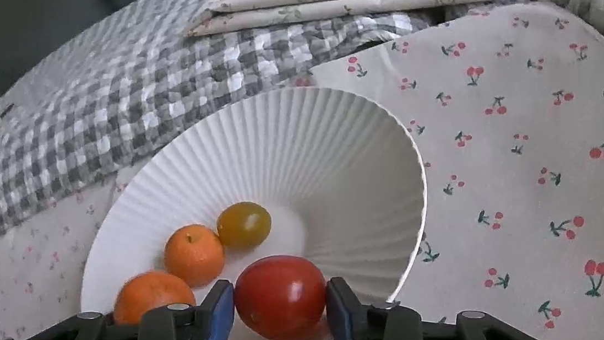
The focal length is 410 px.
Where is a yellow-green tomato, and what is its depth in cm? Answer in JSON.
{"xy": [244, 222], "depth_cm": 23.9}
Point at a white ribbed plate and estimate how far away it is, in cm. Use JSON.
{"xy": [333, 139], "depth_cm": 24.9}
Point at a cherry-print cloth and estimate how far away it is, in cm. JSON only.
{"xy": [554, 167], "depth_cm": 18.3}
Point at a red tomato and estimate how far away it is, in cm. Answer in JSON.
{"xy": [281, 296], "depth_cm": 13.3}
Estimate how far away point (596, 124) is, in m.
0.174
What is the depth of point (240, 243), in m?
0.242
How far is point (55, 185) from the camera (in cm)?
41.1
